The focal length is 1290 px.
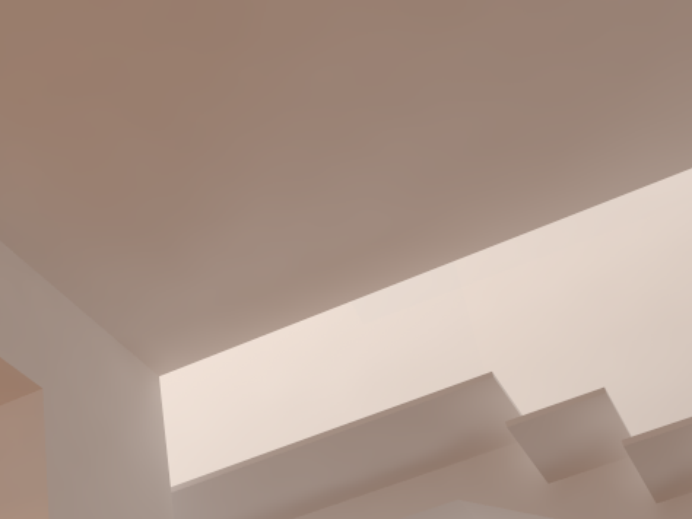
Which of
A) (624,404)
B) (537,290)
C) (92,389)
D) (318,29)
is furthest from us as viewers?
(537,290)

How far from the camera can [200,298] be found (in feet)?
13.0

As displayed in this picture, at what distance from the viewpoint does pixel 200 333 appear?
4.10 m

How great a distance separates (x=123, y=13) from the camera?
3.03 meters

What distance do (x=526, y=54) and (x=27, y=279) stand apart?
4.94 ft

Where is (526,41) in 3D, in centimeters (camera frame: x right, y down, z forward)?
(45, -55, 333)

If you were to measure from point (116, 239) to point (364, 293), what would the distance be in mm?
840

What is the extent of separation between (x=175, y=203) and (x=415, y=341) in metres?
2.04

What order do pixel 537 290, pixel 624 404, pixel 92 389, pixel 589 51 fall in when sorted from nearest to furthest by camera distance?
1. pixel 589 51
2. pixel 92 389
3. pixel 624 404
4. pixel 537 290

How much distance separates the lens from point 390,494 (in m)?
4.32

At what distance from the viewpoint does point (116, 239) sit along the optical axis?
12.0ft

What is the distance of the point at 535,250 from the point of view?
541 cm

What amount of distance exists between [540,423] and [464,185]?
28.6 inches

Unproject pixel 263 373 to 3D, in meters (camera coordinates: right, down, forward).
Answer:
(-0.36, 0.50, 5.64)

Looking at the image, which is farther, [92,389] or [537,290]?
[537,290]

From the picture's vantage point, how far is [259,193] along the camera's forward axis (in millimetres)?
3614

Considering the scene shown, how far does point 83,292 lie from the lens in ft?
12.6

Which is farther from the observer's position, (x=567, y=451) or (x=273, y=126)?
(x=567, y=451)

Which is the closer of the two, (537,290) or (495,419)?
(495,419)

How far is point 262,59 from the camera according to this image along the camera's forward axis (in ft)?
10.6

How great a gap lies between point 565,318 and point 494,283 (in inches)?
14.3

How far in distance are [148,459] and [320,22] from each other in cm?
152

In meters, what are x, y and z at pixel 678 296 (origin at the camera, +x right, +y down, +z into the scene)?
(1.27, 0.15, 5.04)
